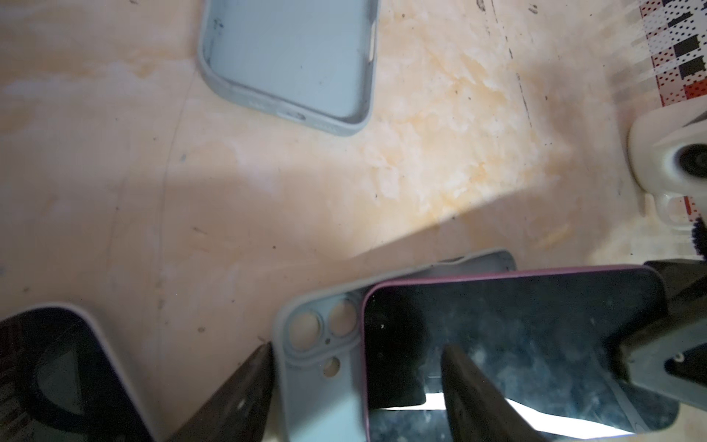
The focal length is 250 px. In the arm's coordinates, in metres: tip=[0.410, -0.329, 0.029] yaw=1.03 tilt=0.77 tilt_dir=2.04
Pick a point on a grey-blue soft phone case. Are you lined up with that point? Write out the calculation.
Grey-blue soft phone case: pixel (317, 382)
Going straight down, the gripper lands at: (337, 347)
Error right in the picture ≈ -0.009 m
Error up in the picture ≈ -0.012 m
Picture right, in the arm's axes = (cos(yaw), sin(yaw)) = (cos(1.03), sin(1.03)) = (0.515, 0.857)
Picture up, in the arm's axes = (-sin(yaw), cos(yaw)) = (-0.857, 0.515)
Move = error right · picture right + error up · picture up = -0.009 · (0.515, 0.857) + (-0.012) · (-0.857, 0.515) = (0.006, -0.014) m
Goal = tip + move = (0.410, -0.329) + (0.006, -0.014) = (0.416, -0.343) m
Length of the move = √(0.006² + (-0.014)²) = 0.015 m
Lined up (within 0.02 m)? 0.015 < 0.02, so yes
